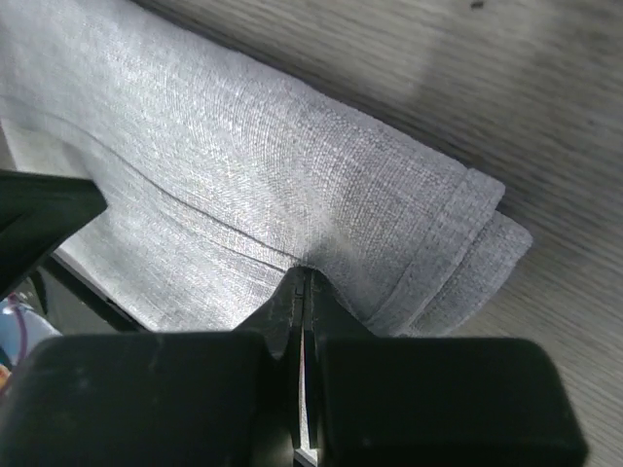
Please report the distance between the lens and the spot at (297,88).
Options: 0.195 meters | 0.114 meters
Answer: 0.114 meters
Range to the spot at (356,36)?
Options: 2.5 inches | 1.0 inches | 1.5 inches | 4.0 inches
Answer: 4.0 inches
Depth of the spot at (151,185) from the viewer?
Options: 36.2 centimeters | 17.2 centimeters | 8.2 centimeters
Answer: 17.2 centimeters
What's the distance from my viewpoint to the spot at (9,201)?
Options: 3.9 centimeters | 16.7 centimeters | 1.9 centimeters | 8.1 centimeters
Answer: 16.7 centimeters
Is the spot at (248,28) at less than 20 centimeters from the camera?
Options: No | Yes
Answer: Yes
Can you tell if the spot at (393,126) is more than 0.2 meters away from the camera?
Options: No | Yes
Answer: No
